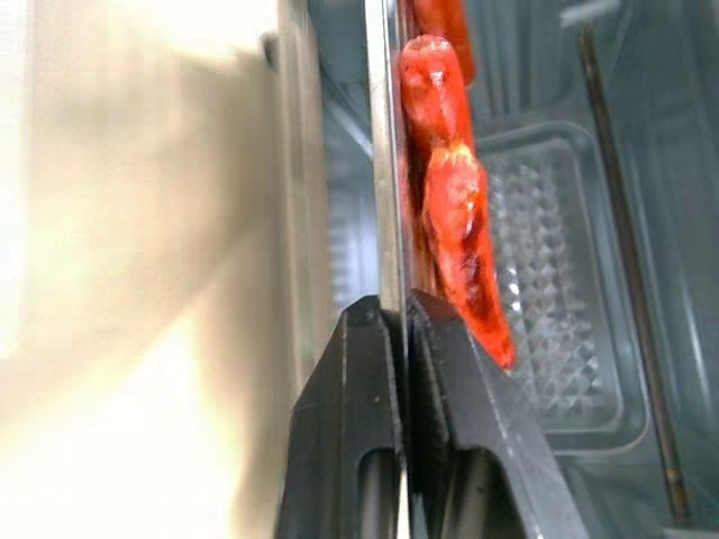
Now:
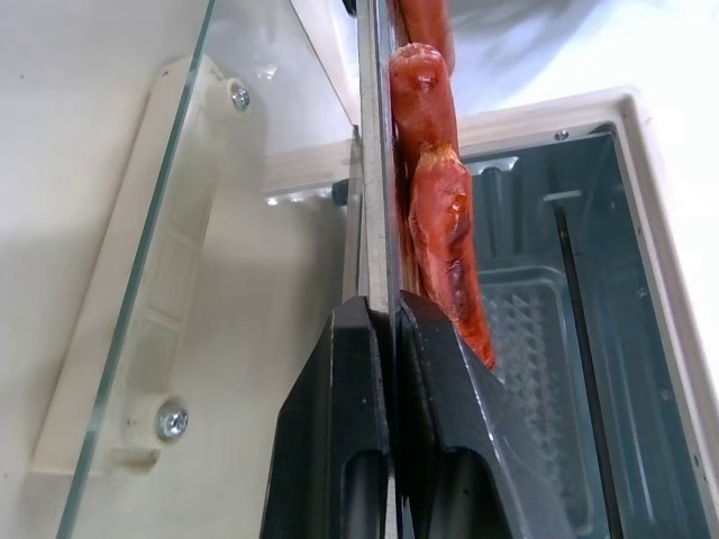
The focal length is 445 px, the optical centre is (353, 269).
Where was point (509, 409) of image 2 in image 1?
on the gripper
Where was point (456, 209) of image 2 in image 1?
moved
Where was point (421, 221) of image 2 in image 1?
moved
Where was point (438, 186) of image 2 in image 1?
moved
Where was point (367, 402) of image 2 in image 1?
on the gripper
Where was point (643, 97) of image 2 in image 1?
out of view
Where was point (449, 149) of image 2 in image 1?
moved
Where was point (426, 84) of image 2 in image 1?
moved
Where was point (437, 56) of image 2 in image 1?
moved
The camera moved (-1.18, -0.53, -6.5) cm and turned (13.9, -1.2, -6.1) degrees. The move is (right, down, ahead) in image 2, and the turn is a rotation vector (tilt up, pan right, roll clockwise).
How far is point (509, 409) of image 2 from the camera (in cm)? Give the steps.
Match in image 1: it moves with the camera, so can't triangulate
Depth ≈ 6.4 cm
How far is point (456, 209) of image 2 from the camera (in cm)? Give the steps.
Match in image 1: it moved, so can't triangulate
Depth ≈ 11.4 cm
